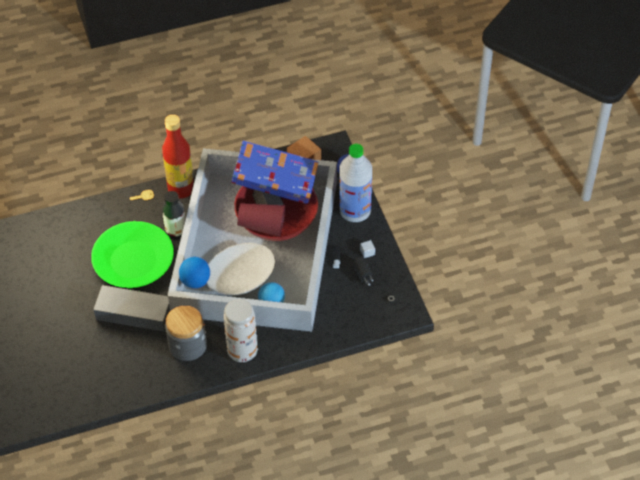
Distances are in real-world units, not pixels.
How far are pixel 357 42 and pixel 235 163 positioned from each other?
1601 millimetres

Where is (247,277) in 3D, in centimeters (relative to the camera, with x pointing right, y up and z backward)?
(-15.4, -8.0, -313.4)

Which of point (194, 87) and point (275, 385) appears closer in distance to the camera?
point (275, 385)

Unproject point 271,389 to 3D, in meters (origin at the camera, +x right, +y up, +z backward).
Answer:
(-0.132, -0.407, -4.009)

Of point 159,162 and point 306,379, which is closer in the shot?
point 306,379

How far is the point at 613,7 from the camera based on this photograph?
4.223 m

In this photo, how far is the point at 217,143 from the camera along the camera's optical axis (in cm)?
453.1

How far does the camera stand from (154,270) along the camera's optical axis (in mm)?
3163

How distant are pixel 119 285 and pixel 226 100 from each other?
1614 mm

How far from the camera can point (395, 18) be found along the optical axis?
484.6 cm

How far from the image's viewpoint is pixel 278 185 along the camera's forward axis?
318.4cm

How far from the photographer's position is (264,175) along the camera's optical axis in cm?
318.7

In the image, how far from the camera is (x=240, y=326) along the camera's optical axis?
2.926m

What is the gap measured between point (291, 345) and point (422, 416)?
992mm

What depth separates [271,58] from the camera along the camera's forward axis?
4743 millimetres

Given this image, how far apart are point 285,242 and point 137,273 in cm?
32.7

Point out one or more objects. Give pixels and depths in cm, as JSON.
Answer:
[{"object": "plate", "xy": [132, 254], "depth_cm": 319.4}, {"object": "ball", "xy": [194, 272], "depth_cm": 303.7}]

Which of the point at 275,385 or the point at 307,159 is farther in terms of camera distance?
the point at 275,385
